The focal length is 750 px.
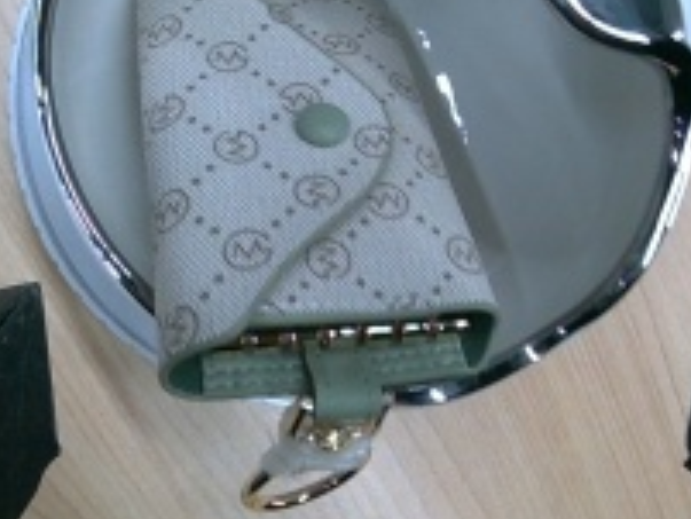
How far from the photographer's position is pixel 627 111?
14.7 cm

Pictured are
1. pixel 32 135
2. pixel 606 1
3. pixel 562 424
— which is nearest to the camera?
pixel 606 1

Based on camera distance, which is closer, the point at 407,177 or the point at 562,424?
the point at 407,177

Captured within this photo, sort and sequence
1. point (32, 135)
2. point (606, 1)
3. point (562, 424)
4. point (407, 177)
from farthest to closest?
1. point (562, 424)
2. point (32, 135)
3. point (407, 177)
4. point (606, 1)

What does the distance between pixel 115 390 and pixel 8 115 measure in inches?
3.23

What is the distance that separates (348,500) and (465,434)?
1.77 inches

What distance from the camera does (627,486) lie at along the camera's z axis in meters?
0.273

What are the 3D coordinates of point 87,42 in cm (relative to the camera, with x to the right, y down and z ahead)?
(-5.4, -4.6, 15.5)

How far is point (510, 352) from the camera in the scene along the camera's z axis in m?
0.151

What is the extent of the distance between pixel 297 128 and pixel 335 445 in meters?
0.060

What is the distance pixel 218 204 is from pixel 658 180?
83mm

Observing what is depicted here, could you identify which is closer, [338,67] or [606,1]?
[606,1]

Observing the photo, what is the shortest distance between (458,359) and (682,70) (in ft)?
0.212

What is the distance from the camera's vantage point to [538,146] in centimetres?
16.3

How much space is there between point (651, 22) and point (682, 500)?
0.705ft

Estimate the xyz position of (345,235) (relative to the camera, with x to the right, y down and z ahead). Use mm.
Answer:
(0, -4, 136)

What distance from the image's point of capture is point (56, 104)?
14.4 centimetres

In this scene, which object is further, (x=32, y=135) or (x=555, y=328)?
(x=32, y=135)

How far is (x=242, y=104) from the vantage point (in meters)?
0.145

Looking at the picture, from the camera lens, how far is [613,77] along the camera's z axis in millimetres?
147

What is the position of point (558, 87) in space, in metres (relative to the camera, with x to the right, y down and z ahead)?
(0.044, -0.036, 0.159)

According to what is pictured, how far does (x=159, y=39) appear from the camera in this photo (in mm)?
156

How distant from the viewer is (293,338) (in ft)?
0.437
